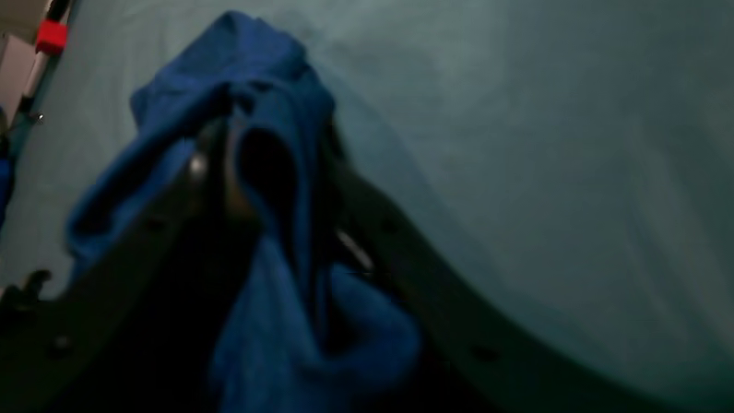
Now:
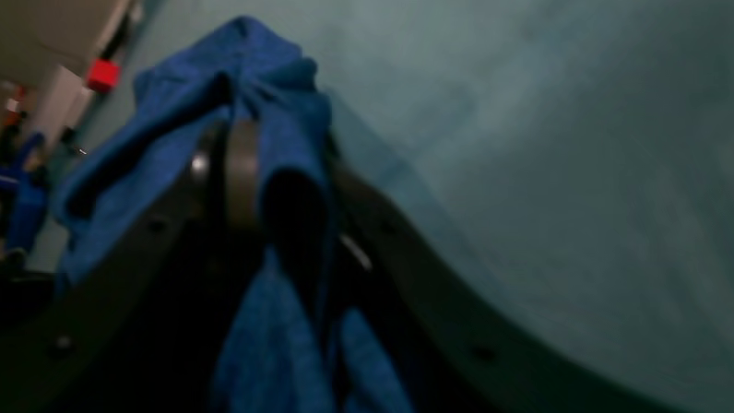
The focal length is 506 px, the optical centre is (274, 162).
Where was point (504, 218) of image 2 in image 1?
[388, 71]
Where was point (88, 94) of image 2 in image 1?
[40, 59]
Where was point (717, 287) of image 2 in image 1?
[537, 82]
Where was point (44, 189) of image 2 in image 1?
[10, 161]
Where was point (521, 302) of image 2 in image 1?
[402, 136]
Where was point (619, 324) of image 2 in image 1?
[470, 132]
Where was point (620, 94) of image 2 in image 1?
out of view
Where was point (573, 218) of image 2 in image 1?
[437, 58]
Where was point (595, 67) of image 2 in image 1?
out of view
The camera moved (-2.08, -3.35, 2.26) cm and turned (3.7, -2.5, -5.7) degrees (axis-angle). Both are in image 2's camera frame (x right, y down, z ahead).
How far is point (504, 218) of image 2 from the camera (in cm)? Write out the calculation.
Same point in image 1: (388, 71)
Lens distortion: small
Without the rotation = (388, 71) rotated by (-3.7, 2.5, 5.7) degrees = (417, 116)
Shift in y = 116 − 218 = -102 px
Pixels from centre = 116 − 162 = -46 px
Depth = (focal length × move down − pixels from centre × move ahead) ÷ shift = (506 × (-3.35) − (-46) × 2.26) ÷ (-102) = (-1695.1 − (-103.96)) ÷ (-102) = -1591.14 ÷ (-102) = 15.6 cm
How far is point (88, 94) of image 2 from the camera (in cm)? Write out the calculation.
Same point in image 1: (40, 59)
Lens distortion: small
Without the rotation = (40, 59) rotated by (-3.7, 2.5, 5.7) degrees = (78, 73)
Shift in y = 73 − 94 = -21 px
Pixels from centre = 73 − 162 = -89 px
Depth = (focal length × move down − pixels from centre × move ahead) ÷ shift = (506 × (-3.35) − (-89) × 2.26) ÷ (-21) = (-1695.1 − (-201.14)) ÷ (-21) = -1493.96 ÷ (-21) = 71.1 cm
